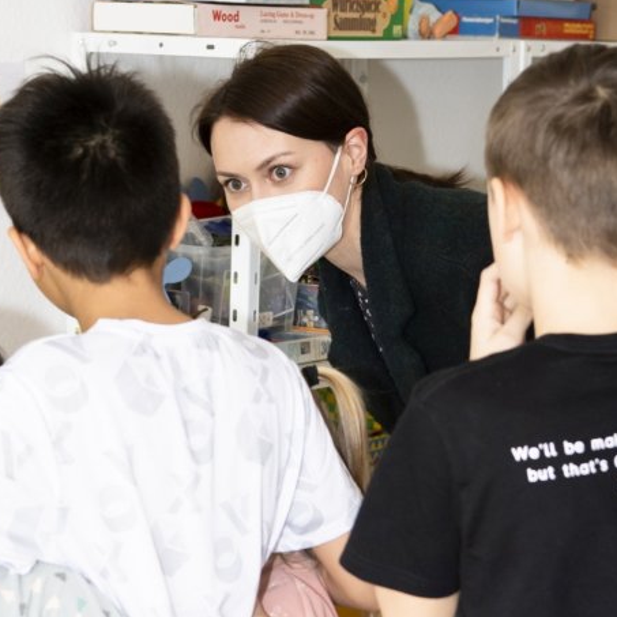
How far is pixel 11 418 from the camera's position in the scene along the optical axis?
3.78ft

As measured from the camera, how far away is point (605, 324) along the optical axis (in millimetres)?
1093

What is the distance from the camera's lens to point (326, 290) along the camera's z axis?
2.09m

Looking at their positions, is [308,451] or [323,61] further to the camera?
[323,61]

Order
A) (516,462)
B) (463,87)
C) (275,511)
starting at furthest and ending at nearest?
(463,87) → (275,511) → (516,462)

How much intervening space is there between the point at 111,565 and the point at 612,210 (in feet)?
1.52

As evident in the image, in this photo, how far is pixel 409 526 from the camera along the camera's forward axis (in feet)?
3.58

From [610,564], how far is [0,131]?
2.01 ft

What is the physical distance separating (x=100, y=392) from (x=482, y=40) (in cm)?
152

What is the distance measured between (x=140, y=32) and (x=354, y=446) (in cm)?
87

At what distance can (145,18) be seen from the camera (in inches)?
87.3

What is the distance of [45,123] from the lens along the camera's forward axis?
1.27 meters

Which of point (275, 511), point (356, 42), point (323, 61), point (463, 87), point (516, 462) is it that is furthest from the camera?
point (463, 87)

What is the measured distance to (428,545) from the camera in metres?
1.09

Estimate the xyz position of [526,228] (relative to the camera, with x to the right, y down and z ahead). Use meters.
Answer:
(0.16, -0.06, 1.12)

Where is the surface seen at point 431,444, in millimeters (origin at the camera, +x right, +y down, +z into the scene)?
(86, 95, 1073)

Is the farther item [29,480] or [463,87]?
[463,87]

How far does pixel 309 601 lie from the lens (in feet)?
4.56

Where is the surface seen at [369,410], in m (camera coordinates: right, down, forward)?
(0.08, 0.14, 2.11)

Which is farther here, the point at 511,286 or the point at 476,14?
the point at 476,14

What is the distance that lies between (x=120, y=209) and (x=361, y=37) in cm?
118

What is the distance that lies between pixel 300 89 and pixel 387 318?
307 millimetres

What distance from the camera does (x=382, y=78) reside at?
9.61 feet
